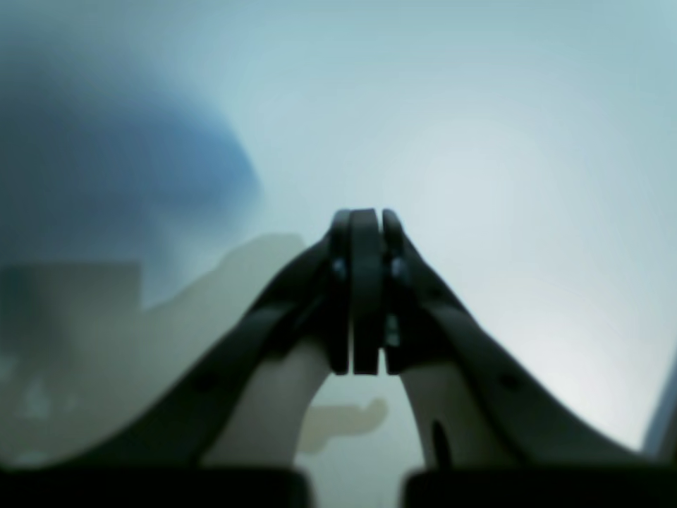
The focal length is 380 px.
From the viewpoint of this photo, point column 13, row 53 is 0.170 m away.
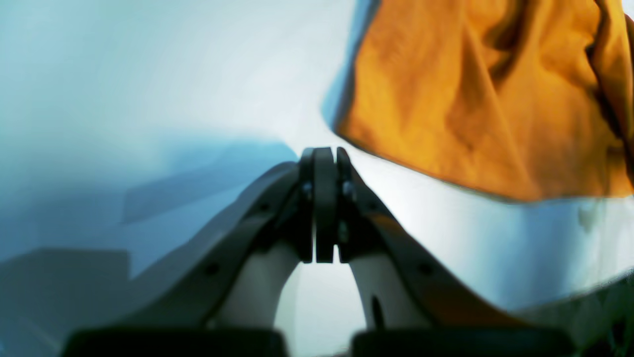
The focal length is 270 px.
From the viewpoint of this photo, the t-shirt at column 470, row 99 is 0.165 m away.
